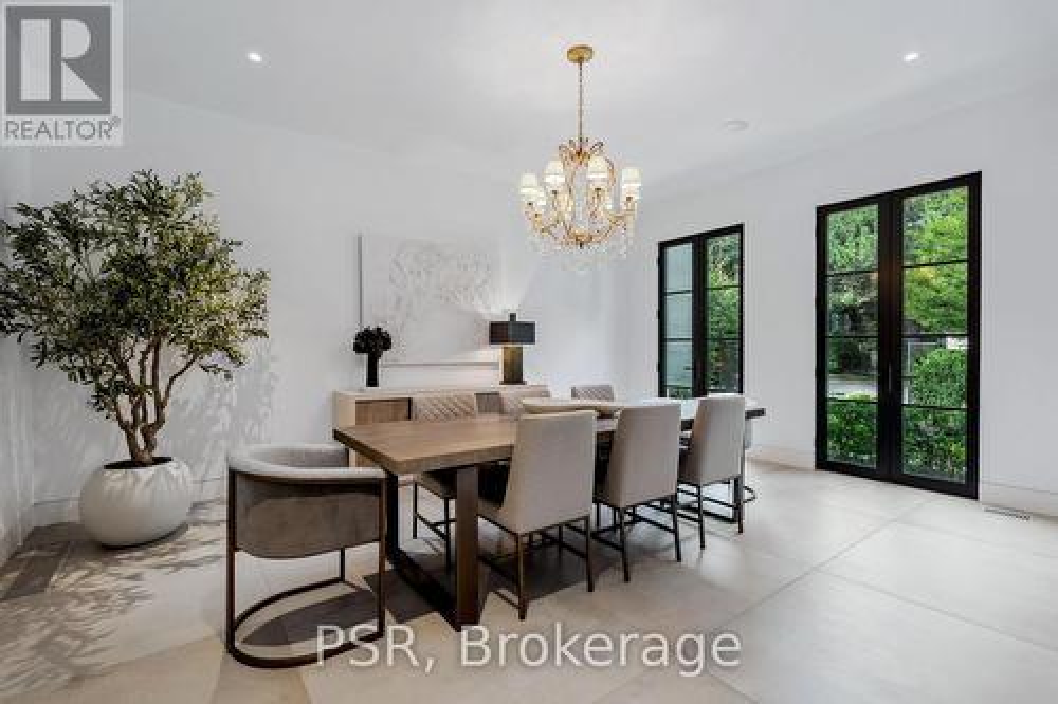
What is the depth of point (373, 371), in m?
4.523
